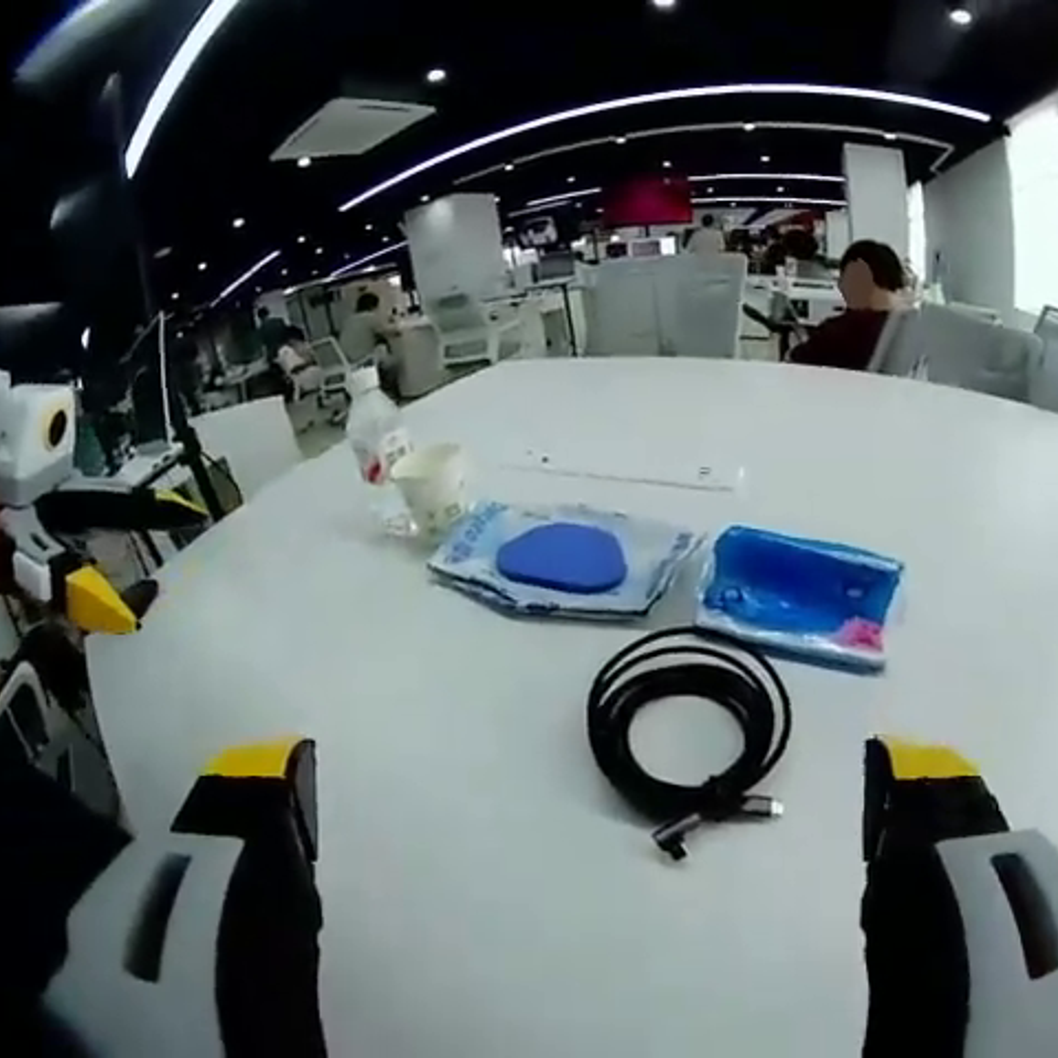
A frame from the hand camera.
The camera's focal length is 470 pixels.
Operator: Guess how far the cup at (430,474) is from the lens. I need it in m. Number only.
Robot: 0.407
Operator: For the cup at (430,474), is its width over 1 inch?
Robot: yep
